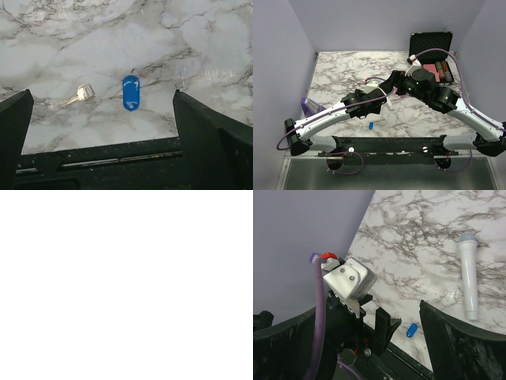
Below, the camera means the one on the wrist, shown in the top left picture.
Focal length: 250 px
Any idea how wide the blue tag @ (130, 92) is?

2.3 centimetres

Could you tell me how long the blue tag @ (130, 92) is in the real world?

5.3 centimetres

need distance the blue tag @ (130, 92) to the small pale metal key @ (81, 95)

6.7 centimetres

